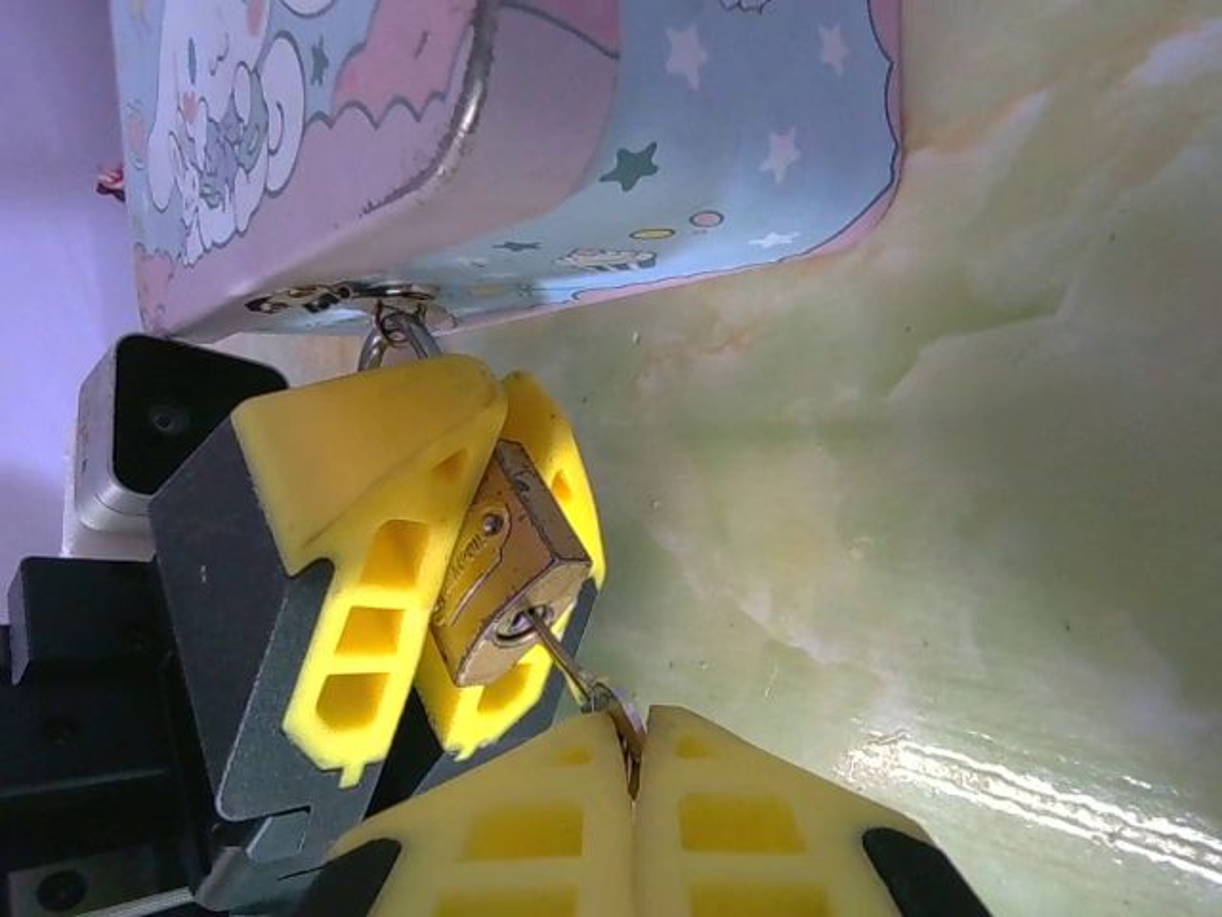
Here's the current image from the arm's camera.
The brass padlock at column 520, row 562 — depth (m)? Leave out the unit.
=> 0.105
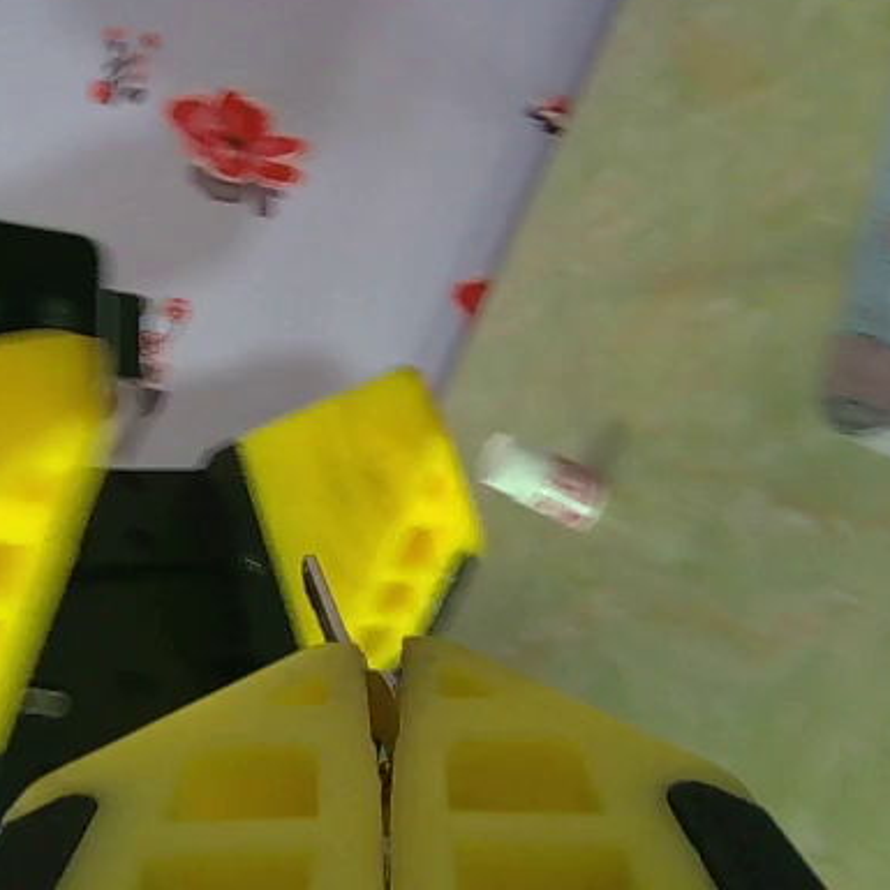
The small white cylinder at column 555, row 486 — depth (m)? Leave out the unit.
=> 0.405
